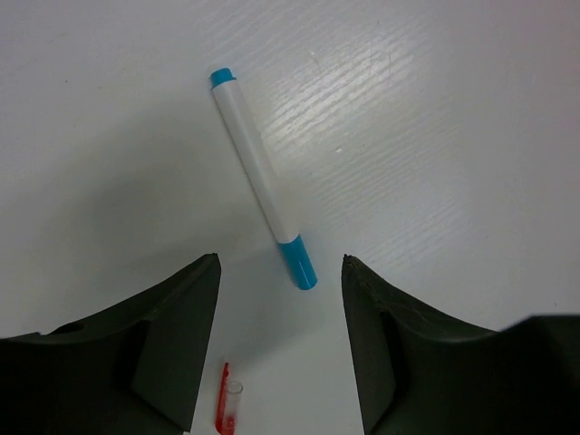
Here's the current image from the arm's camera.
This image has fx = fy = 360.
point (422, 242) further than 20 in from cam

no

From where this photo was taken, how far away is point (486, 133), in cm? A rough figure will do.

around 20 cm

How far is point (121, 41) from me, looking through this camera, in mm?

around 165 mm

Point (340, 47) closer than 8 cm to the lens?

no

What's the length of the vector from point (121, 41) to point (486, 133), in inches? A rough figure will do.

around 8 in

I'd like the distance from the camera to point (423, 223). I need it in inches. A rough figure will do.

around 8 in

